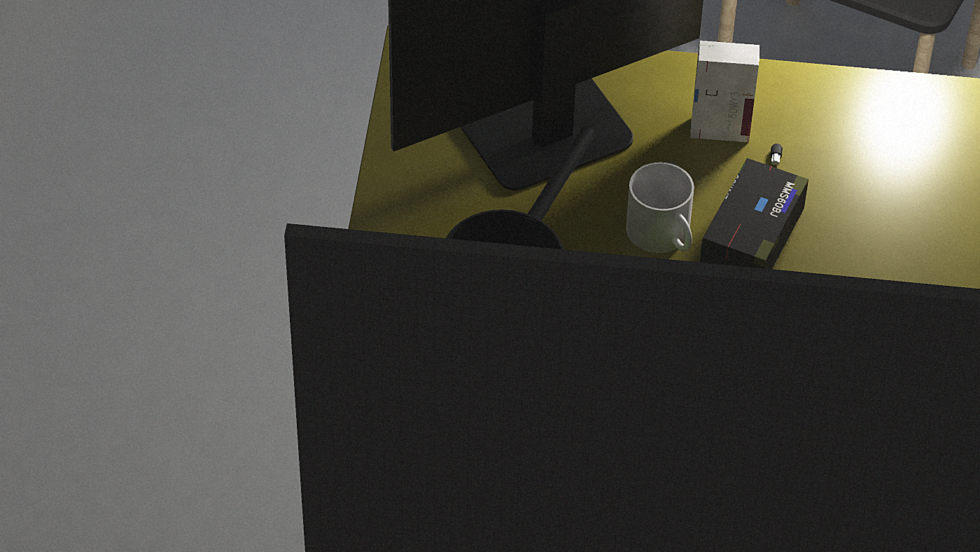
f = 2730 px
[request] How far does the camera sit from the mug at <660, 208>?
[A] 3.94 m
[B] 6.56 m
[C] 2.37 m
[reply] A
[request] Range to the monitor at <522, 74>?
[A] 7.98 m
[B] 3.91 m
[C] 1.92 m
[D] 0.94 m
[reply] B
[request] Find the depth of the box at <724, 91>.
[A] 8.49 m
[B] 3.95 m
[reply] B
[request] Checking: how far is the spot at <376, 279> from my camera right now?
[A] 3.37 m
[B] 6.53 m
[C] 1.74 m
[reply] A
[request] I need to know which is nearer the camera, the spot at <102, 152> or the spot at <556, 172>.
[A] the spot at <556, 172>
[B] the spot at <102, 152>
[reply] A
